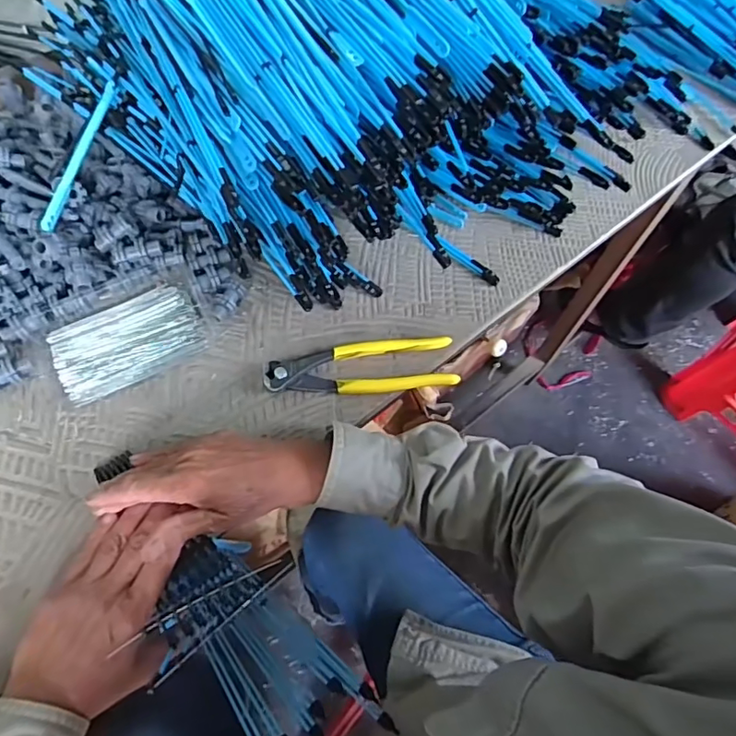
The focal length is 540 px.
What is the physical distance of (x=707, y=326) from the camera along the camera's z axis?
133.9cm

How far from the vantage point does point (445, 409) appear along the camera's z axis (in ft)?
3.64

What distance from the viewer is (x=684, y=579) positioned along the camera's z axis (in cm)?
24.4

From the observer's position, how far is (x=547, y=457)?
42.3cm

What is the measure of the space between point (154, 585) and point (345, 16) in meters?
0.45

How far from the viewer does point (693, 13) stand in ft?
2.17

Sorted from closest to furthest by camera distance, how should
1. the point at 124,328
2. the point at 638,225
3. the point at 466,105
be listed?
the point at 466,105
the point at 124,328
the point at 638,225

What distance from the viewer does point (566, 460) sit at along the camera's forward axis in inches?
16.08

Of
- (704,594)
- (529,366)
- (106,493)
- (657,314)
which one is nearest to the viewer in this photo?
(704,594)

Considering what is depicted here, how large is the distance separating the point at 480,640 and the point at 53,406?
45.5cm

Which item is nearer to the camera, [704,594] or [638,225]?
[704,594]

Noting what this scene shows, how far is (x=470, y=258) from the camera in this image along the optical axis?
0.54 metres

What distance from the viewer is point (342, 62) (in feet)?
1.36

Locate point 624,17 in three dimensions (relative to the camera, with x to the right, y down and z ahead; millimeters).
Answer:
(326, -444, 689)

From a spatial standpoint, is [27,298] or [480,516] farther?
[27,298]

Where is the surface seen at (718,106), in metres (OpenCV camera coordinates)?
(0.416, -0.311, 0.646)

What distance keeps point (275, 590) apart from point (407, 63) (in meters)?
0.92

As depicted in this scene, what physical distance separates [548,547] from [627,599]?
106mm

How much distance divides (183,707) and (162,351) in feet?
1.11

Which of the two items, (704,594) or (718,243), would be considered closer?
(704,594)

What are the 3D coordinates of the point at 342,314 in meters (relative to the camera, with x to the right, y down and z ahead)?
(-0.024, -0.050, 0.510)

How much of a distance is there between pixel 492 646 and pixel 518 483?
237 mm

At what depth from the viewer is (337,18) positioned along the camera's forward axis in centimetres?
41.9
